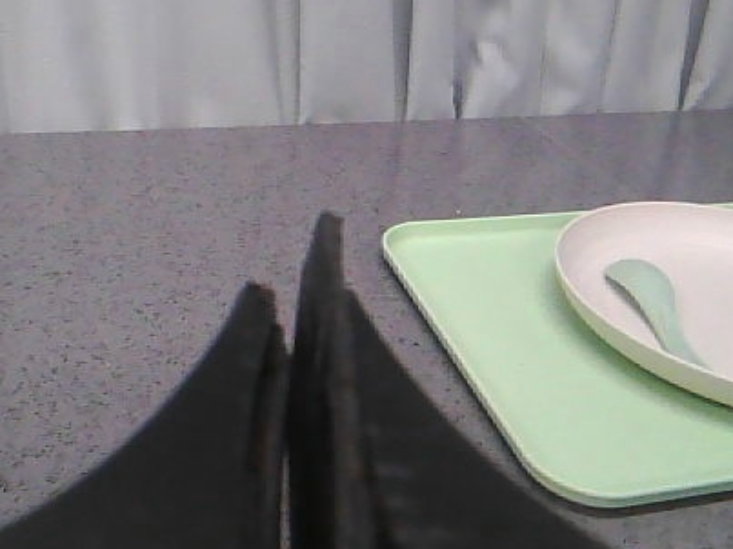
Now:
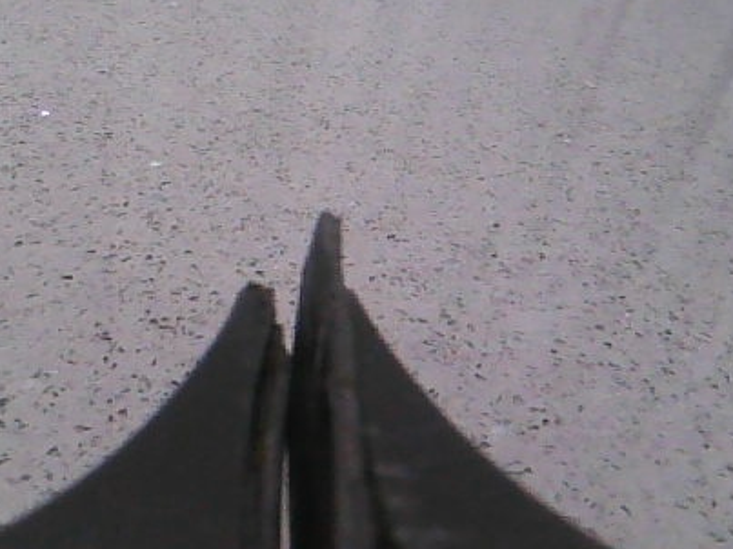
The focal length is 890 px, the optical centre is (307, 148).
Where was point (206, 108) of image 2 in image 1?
out of view
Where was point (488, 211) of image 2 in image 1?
out of view
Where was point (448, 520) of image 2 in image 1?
on the gripper
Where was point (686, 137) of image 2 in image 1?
hidden
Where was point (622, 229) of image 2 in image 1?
hidden
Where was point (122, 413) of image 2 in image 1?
out of view
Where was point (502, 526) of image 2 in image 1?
on the gripper
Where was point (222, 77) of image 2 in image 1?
out of view
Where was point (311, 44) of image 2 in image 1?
out of view
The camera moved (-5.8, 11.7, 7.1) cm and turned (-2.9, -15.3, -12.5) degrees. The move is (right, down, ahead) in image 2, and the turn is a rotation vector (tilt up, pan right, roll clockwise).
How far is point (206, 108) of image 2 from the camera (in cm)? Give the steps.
Match in image 1: out of view, so can't triangulate
Depth by eye ≈ 35.6 cm
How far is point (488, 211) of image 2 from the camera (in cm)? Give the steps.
Match in image 1: out of view, so can't triangulate
Depth by eye ≈ 31.1 cm
